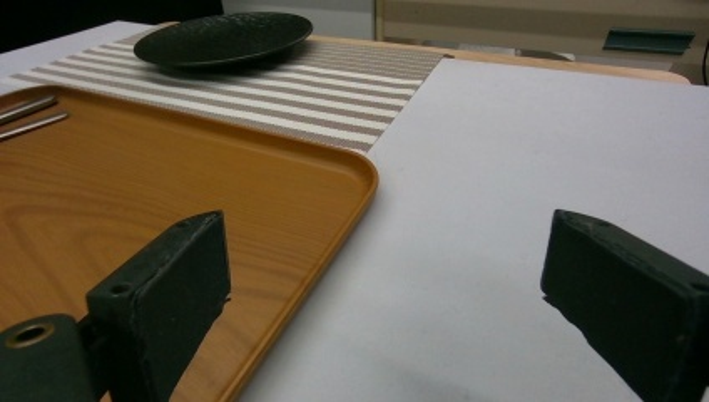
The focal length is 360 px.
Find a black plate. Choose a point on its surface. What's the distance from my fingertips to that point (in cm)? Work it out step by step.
Where the fingertips would meet: at (382, 221), depth ≈ 11.2 cm
Black plate: at (238, 37), depth ≈ 46.7 cm
Forward = object depth - fingertip depth = 46.7 - 11.2 = 35.5 cm
Right of the fingertips ≈ -15.7 cm
Down from the fingertips ≈ -21.6 cm
Total distance = sqrt(forward^2 + right^2 + down^2) = sqrt(35.5^2 + (-15.7)^2 + (-21.6)^2) = 44.4 cm
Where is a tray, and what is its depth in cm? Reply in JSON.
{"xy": [131, 166], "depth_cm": 25.2}
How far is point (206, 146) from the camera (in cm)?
27.0
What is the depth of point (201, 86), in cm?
36.7
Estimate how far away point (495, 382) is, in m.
0.134
